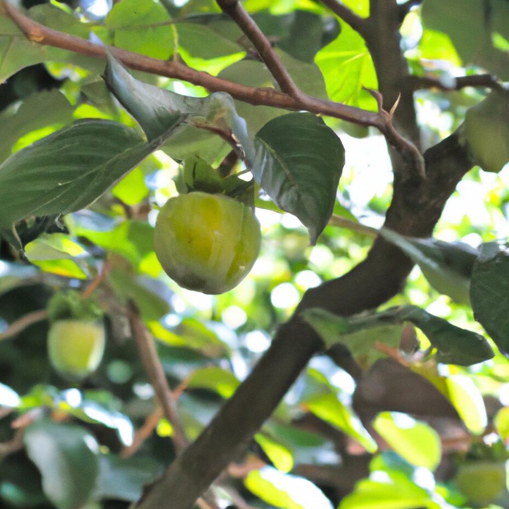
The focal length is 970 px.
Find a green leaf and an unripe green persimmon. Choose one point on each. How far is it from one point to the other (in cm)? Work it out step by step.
Green leaf: at (427, 322), depth ≈ 54.7 cm
Unripe green persimmon: at (206, 241), depth ≈ 54.4 cm
Difference in the image plane ≈ 13.3 cm
Depth difference = 54.7 − 54.4 = 0.3 cm
Total distance = √(difference in the image plane² + depth difference²) = √(13.3² + 0.3²) = 13.3 cm
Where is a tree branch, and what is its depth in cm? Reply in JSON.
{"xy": [207, 79], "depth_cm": 51.8}
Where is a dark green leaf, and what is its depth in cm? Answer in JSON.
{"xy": [63, 171], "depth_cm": 49.5}
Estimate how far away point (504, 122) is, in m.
0.578
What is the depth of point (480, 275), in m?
0.522
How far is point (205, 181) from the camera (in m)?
0.567
